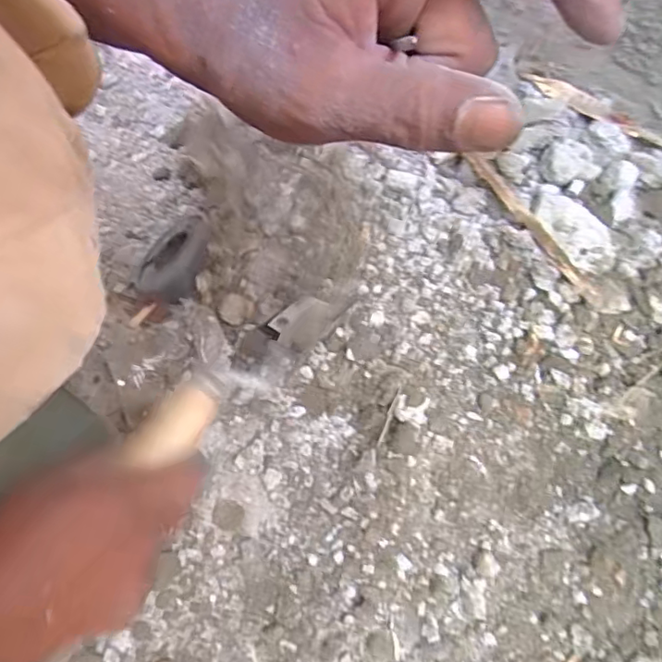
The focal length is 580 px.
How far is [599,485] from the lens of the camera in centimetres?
46.1

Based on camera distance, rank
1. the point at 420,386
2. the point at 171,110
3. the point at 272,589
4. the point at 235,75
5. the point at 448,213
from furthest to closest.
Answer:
the point at 171,110
the point at 448,213
the point at 420,386
the point at 272,589
the point at 235,75

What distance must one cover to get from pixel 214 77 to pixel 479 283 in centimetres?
37.0

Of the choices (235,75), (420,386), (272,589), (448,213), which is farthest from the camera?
(448,213)

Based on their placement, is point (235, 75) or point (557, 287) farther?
point (557, 287)

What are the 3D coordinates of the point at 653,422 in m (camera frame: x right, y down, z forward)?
(0.264, 0.075, 0.471)

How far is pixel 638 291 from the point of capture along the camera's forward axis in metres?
0.512

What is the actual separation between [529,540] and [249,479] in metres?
0.226

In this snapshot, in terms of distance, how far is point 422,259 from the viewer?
529 millimetres

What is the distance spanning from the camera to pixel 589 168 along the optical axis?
543mm

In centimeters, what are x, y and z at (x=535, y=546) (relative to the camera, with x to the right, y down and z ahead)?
(15.9, 16.7, 44.6)

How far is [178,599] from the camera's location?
43.6 centimetres

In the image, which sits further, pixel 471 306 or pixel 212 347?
pixel 471 306

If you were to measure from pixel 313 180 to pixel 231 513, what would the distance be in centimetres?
30.4

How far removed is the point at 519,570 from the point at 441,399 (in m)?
0.143

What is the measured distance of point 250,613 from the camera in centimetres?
43.2

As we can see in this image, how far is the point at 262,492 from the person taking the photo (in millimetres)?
465

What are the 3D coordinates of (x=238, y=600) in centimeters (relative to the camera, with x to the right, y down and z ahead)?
(-7.1, 20.5, 43.6)

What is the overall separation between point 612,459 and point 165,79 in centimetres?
57.0

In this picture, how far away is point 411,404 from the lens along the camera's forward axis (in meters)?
0.460

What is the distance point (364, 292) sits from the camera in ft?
1.692

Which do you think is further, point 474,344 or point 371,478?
point 474,344
